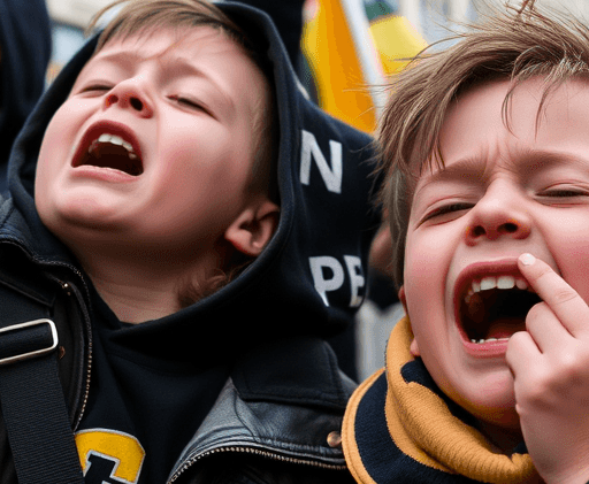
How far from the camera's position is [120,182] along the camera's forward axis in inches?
67.7

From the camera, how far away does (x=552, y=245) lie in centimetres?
135

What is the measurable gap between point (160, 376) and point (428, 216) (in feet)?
1.79

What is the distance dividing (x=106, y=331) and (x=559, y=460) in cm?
86

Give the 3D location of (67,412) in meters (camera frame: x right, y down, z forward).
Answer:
(-0.34, 0.26, 1.55)

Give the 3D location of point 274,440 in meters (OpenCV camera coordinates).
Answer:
(-0.03, 0.32, 1.61)

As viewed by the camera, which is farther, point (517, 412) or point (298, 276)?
point (298, 276)

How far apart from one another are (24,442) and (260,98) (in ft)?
2.70

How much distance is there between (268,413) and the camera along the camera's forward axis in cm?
166

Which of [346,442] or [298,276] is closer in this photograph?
[346,442]

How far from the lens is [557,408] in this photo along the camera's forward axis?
117cm

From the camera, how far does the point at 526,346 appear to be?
48.1 inches

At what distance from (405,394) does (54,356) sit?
0.56 m

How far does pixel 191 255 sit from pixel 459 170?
23.5 inches

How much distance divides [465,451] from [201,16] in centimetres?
110

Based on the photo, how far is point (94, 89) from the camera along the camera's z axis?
6.25 ft

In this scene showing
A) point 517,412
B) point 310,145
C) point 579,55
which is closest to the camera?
point 517,412

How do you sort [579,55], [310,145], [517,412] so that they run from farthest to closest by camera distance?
1. [310,145]
2. [579,55]
3. [517,412]

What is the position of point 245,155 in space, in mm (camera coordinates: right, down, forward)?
(-90, -160, 1904)

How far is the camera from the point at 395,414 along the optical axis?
4.84ft

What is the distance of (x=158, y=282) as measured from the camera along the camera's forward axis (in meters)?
1.85

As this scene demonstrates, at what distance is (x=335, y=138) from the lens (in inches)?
87.4
